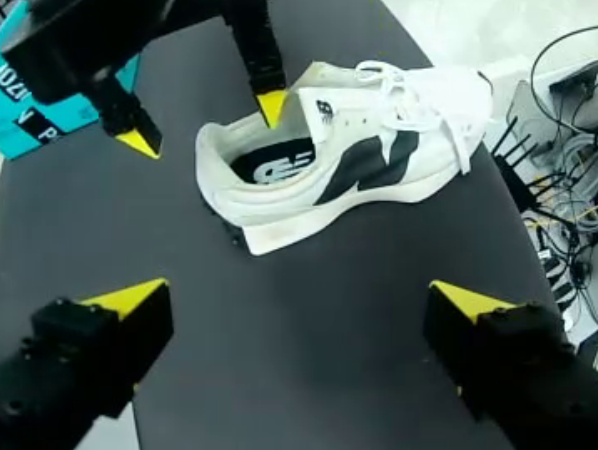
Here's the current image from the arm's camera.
Report the depth value at the shoe @ (x=353, y=148). I need it in mm.
Roughly 255 mm.
Find the distance between the teal box @ (x=15, y=97) and the camera. I need it in mm.
Roughly 353 mm.
Tell me the distance from the viewpoint to the surface at (x=349, y=194). I need it in mm.
Roughly 300 mm.
I'm wondering how far the teal box @ (x=15, y=97) is from the shoe @ (x=353, y=148). I need it in mm.
Roughly 464 mm.
Length of the straight line joining the surface at (x=420, y=265) and the surface at (x=369, y=134) in mm?
Roughly 121 mm.
Give the 3D distance separating the surface at (x=349, y=194) and the surface at (x=308, y=420). I need it in mm.
Roughly 195 mm.
i need the depth for the surface at (x=167, y=5)
I need it in mm.
Roughly 102 mm.
Estimate the true distance between the surface at (x=358, y=79) and the surface at (x=167, y=5). I need it in mm.
Roughly 188 mm.
